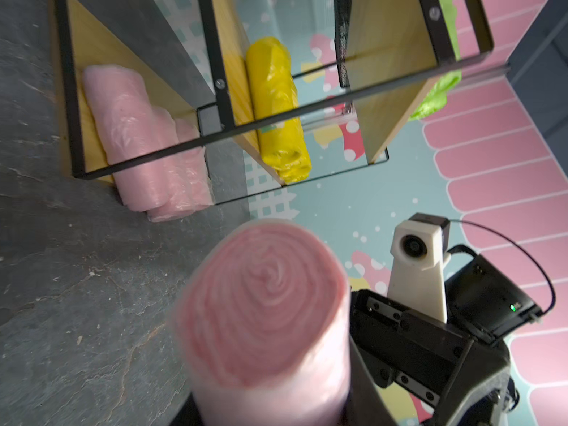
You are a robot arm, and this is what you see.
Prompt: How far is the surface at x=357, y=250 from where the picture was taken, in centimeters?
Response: 77.2 centimeters

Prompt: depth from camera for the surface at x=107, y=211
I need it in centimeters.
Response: 26.6 centimeters

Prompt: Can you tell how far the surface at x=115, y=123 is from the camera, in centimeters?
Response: 24.7 centimeters

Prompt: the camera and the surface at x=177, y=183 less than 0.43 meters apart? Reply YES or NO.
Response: YES

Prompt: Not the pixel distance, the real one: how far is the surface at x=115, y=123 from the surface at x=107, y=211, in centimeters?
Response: 9.0 centimeters

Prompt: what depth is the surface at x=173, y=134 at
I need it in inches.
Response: 12.9 inches

